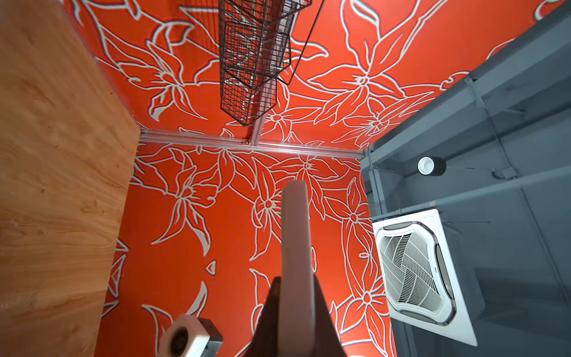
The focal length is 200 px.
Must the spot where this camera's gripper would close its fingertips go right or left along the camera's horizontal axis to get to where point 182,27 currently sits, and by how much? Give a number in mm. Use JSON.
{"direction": "left", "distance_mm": 227}

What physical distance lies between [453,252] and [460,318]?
0.457 meters

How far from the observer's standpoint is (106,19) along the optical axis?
0.395 meters

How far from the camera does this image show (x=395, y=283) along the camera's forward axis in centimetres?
211.1

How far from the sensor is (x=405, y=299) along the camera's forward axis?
200.2 centimetres

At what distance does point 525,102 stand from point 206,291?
2923 mm

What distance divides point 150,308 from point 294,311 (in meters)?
0.758

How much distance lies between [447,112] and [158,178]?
2530mm

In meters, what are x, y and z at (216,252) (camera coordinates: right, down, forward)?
(-0.256, 0.263, 0.695)

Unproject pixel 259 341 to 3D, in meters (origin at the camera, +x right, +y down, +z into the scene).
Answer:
(-0.009, 0.047, 0.059)

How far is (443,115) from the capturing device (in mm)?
2073

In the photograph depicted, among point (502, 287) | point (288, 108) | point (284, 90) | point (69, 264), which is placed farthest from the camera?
point (502, 287)

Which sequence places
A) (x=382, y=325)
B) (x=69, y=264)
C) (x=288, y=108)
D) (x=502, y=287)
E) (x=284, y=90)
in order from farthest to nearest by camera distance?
(x=502, y=287) → (x=382, y=325) → (x=288, y=108) → (x=284, y=90) → (x=69, y=264)

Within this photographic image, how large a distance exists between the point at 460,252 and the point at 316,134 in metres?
1.835

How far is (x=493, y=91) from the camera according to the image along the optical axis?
1.765 m

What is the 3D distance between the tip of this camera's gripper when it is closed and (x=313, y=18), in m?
0.471

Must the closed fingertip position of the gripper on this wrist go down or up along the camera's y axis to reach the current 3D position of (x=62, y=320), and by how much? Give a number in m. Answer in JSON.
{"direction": "down", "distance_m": 0.214}

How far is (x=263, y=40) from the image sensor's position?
1.442ft

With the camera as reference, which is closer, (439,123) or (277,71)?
(277,71)

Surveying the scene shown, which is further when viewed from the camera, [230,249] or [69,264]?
[230,249]

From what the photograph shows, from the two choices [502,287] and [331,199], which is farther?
[502,287]

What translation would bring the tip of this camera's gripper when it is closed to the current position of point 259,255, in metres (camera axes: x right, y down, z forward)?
(-0.111, 0.234, 0.638)

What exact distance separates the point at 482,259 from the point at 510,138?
1.163 metres

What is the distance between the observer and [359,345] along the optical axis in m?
0.728

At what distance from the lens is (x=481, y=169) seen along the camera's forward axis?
2.130 meters

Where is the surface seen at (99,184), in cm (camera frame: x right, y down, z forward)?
(-44.8, 2.7, 46.9)

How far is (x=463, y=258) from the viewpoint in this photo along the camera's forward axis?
5.698ft
